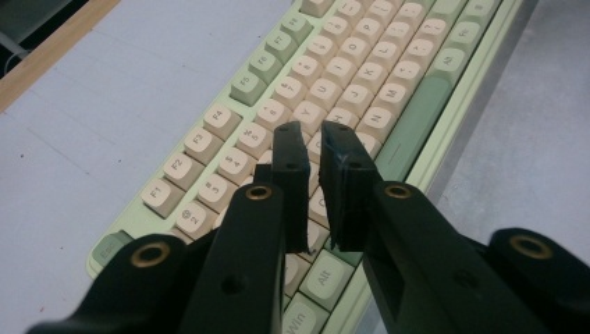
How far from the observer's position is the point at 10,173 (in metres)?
0.257

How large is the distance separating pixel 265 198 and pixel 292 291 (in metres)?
0.083

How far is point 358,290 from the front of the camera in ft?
0.457

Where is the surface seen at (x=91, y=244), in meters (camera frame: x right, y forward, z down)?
(-0.141, 0.207, 0.053)

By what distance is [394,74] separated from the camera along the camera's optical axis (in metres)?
0.179

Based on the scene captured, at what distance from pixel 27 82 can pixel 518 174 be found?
0.471m

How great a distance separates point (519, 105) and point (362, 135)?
4.16 inches

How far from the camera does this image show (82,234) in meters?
0.213

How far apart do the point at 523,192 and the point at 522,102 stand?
6.1cm

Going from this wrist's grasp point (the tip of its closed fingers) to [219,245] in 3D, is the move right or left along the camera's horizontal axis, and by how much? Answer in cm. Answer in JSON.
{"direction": "left", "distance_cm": 2.0}

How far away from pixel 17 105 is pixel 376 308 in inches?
14.70

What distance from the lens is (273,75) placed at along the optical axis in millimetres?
197

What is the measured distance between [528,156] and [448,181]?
46 millimetres

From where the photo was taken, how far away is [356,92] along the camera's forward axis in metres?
0.178

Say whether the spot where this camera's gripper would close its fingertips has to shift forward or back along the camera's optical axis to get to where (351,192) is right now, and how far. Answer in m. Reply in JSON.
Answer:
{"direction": "back", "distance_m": 0.024}

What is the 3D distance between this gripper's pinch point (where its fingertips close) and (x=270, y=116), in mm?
78

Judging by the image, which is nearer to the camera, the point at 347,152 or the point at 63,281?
the point at 347,152

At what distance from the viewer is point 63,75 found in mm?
304

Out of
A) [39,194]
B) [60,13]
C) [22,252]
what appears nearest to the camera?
[22,252]

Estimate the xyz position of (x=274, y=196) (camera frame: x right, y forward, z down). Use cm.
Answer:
(-0.5, 7.6, 0.7)

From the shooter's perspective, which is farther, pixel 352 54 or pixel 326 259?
pixel 352 54

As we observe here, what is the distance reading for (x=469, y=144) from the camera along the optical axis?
0.592 feet

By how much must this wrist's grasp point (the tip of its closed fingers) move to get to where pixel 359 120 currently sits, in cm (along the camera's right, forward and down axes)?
(3.3, 6.9, -2.3)

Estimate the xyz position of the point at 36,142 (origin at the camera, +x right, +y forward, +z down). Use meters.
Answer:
(-0.230, 0.267, -0.022)

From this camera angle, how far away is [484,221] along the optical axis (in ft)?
0.524

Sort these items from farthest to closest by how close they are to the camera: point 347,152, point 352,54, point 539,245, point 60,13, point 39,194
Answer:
1. point 60,13
2. point 39,194
3. point 352,54
4. point 347,152
5. point 539,245

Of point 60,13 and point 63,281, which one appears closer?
point 63,281
